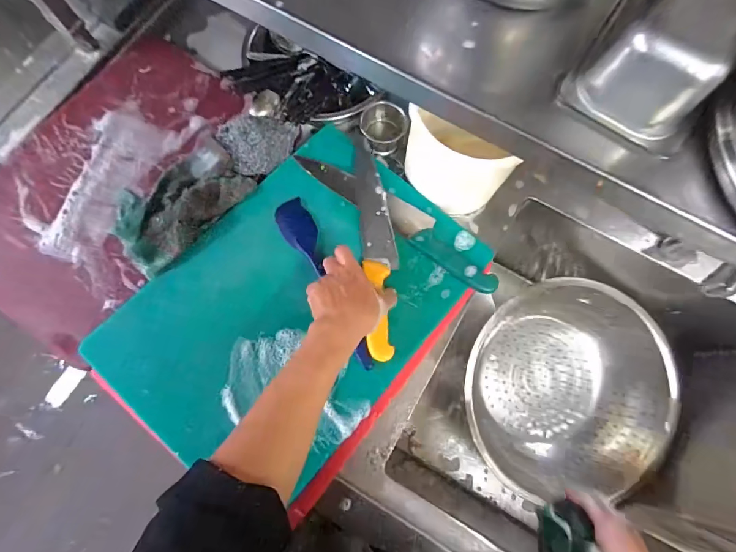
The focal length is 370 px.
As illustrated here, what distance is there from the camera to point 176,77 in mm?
659

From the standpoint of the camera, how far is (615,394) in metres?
0.815

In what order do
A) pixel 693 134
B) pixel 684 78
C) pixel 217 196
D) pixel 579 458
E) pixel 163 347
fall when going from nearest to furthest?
pixel 684 78 → pixel 693 134 → pixel 163 347 → pixel 217 196 → pixel 579 458

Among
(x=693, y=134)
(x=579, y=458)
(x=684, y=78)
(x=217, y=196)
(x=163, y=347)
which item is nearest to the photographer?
(x=684, y=78)

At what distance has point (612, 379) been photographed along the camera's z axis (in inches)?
32.47

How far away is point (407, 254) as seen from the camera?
1.817ft

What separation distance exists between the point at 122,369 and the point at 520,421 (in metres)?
0.763

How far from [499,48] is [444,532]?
1.941ft

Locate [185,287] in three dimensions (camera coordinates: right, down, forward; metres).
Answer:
(-0.260, 0.016, 0.533)

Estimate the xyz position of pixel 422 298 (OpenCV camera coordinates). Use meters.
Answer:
(0.079, 0.032, 0.542)

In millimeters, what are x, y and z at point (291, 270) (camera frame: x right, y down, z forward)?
(-110, -7, 535)

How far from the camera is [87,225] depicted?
0.575 meters

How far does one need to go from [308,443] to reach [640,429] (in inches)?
29.38

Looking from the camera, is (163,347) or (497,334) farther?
(497,334)

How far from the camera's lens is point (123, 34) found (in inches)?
27.14

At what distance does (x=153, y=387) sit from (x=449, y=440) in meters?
0.612

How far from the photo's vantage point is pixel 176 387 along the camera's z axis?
0.499 m

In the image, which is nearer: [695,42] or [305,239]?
[695,42]

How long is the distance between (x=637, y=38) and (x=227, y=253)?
50.6 centimetres

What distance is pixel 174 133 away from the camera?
2.075 ft

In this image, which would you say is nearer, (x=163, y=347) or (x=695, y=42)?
(x=695, y=42)

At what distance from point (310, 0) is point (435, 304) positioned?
0.405m

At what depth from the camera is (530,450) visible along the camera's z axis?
2.652 ft
